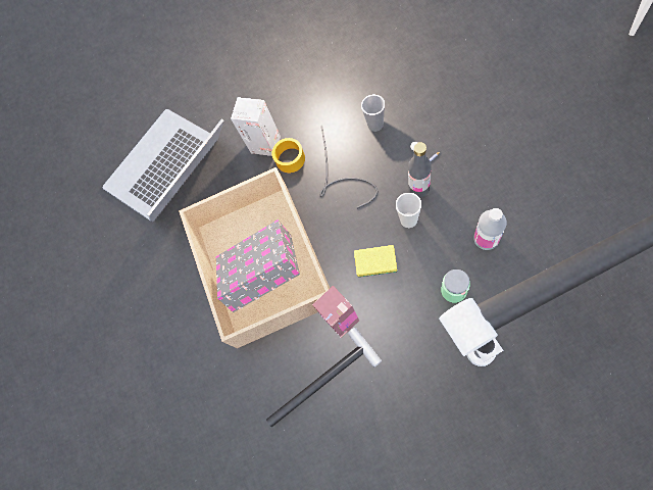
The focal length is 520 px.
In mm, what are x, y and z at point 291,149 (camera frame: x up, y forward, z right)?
(296, 1600, -109)

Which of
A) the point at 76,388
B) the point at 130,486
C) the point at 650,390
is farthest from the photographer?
the point at 76,388

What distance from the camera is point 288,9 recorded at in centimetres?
178.9

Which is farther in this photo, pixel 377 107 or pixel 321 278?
pixel 377 107

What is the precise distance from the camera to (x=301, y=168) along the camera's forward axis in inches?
61.87

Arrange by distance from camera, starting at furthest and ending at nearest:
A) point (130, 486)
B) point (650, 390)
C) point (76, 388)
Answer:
point (76, 388) > point (130, 486) > point (650, 390)

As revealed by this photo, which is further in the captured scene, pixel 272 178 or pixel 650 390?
pixel 272 178

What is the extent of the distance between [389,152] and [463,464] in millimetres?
871

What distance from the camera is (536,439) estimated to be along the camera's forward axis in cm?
122.8

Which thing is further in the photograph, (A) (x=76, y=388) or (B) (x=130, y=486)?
(A) (x=76, y=388)

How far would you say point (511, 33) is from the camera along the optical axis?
1.61m

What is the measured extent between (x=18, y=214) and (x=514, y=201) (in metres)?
1.55

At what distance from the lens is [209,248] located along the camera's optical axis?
152.8cm

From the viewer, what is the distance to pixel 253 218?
153.8 centimetres

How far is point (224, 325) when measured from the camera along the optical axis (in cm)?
136.5

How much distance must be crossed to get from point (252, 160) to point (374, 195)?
0.41 metres

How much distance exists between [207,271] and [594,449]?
1.06 metres

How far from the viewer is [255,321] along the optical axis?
4.697 ft

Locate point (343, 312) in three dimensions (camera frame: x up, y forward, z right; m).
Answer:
(-0.160, 1.215, 0.040)

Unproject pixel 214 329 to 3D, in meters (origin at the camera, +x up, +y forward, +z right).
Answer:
(-0.236, 1.446, -0.313)

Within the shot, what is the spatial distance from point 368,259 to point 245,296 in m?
0.35

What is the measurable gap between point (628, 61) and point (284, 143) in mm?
1043

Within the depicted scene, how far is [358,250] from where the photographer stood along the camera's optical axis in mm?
1429
